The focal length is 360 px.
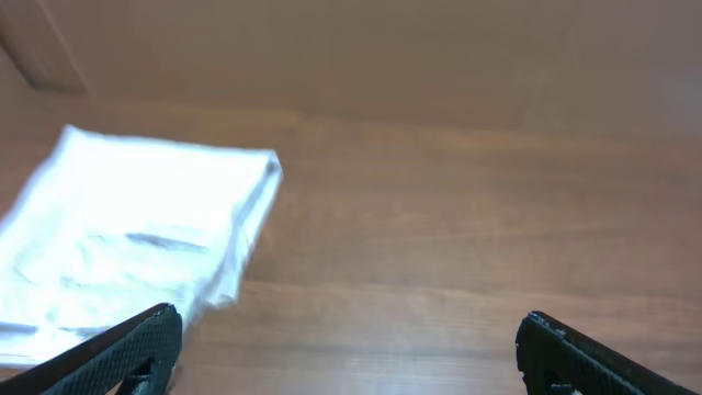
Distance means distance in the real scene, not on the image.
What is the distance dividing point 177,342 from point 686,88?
35.12 inches

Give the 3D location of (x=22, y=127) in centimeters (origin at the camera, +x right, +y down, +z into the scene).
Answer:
(-52.5, -11.3, 56.1)

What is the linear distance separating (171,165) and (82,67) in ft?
1.031

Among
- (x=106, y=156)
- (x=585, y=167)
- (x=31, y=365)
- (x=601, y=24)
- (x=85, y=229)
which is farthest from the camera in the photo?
(x=585, y=167)

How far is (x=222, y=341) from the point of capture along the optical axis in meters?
0.357

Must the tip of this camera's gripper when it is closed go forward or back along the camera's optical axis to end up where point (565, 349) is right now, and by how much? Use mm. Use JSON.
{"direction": "back", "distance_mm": 20}

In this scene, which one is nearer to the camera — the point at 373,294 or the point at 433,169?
the point at 373,294

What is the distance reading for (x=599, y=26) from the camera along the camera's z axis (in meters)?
0.564

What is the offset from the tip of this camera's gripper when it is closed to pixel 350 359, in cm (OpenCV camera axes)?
(-0.1, 12.8, 26.3)

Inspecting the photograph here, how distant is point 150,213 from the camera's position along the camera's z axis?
40.9cm

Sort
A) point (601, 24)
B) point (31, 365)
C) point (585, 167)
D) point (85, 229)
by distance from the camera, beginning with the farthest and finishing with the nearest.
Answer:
point (585, 167), point (601, 24), point (85, 229), point (31, 365)

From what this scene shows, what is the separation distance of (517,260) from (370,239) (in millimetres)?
198

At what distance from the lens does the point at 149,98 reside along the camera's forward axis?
646 mm

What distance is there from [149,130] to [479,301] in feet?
1.867

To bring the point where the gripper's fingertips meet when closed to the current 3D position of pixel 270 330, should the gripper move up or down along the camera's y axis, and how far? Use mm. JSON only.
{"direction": "down", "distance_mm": 104}

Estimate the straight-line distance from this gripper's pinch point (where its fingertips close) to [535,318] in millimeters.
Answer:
47

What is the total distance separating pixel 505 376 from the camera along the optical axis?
0.361 metres

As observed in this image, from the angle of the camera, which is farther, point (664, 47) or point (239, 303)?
point (664, 47)

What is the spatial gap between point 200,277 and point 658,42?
776 millimetres

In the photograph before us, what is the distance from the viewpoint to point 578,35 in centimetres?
57.3

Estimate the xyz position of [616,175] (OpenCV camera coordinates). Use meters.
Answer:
(0.475, -0.043, 0.633)

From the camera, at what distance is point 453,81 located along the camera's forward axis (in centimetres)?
63.0

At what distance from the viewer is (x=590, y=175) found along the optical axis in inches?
24.58

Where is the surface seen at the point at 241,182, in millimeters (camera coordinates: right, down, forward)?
(-139, -20, 447)

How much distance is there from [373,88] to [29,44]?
56.8 centimetres

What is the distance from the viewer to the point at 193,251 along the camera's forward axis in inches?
15.05

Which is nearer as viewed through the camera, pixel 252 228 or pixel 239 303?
pixel 239 303
